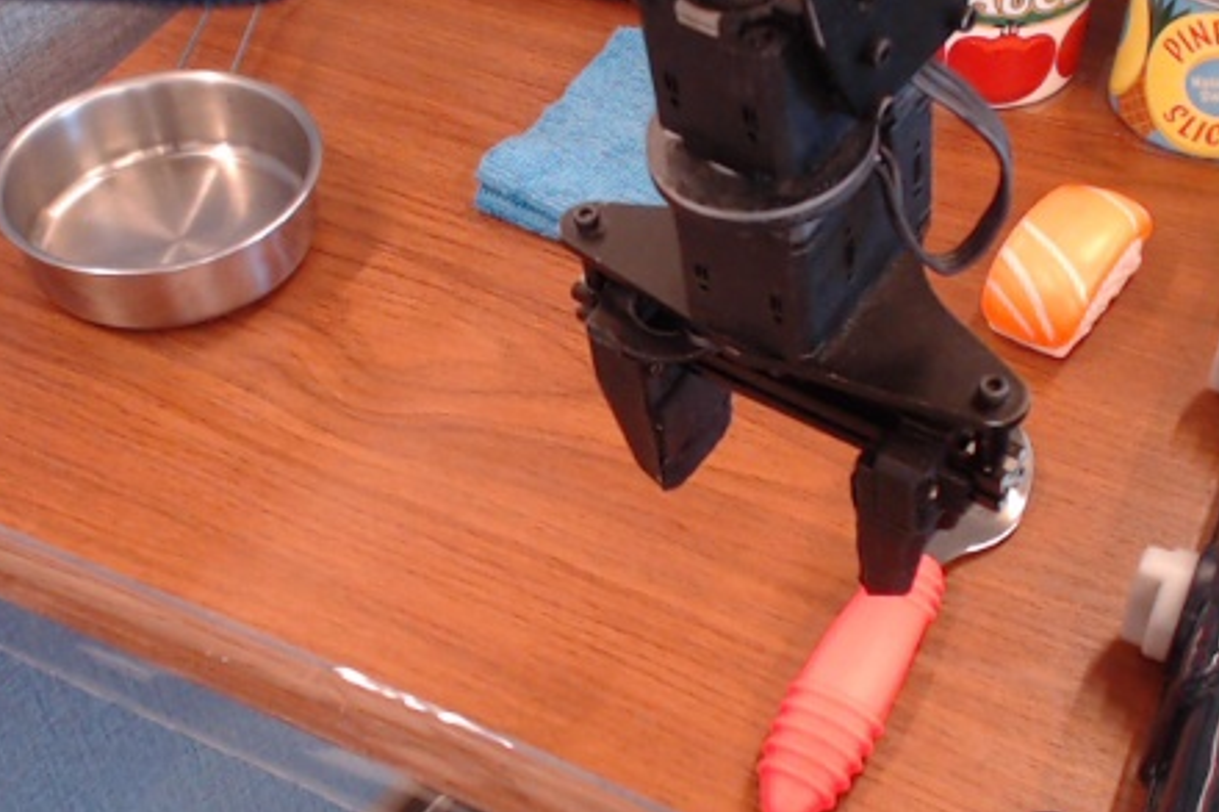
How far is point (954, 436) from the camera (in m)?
0.312
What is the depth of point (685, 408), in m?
0.366
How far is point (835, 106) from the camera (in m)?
0.271
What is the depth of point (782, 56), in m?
0.254
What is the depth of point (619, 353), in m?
0.344
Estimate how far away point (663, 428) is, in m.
0.361
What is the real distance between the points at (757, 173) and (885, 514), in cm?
8.1
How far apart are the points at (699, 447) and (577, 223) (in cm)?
6.6
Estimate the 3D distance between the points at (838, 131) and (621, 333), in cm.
7.9
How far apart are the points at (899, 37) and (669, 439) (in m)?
0.126
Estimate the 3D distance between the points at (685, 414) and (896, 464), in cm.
6.7
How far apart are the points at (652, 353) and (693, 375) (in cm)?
2.3
